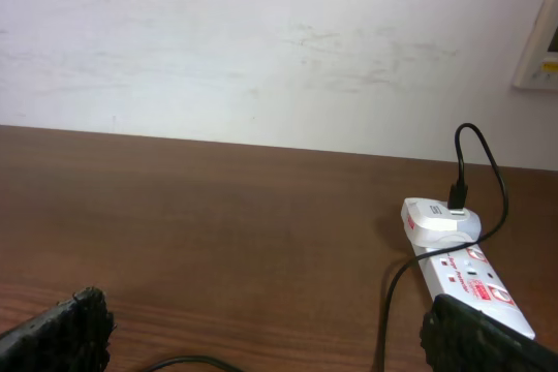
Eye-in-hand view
Prompt: how far in front of the tool tip is the white adapter, along the approach
Reply in plain English.
Response: To be level with the white adapter, the gripper must still advance 7.0 inches.

Prompt: Should the hand be moved left or right to match up with the white adapter? Reply in plain English.
Response: Relative to the end effector, the white adapter falls on the right.

